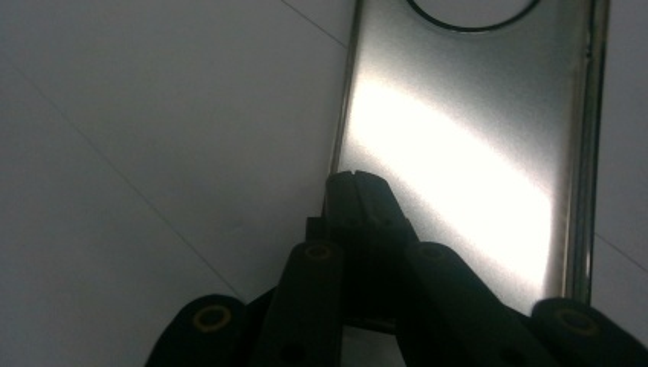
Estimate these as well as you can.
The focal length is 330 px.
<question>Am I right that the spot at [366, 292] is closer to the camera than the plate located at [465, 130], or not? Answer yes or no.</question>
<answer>yes</answer>
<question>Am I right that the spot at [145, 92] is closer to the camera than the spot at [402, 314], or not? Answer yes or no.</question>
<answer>no</answer>
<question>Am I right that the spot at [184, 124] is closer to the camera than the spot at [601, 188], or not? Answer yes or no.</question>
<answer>no</answer>
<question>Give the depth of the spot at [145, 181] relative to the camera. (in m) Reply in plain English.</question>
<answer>About 0.126 meters from the camera.</answer>
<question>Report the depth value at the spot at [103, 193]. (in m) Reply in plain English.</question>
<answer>I'd estimate 0.127 meters.</answer>
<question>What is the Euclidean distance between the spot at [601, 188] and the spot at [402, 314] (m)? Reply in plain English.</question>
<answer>Around 0.085 meters, point to point.</answer>
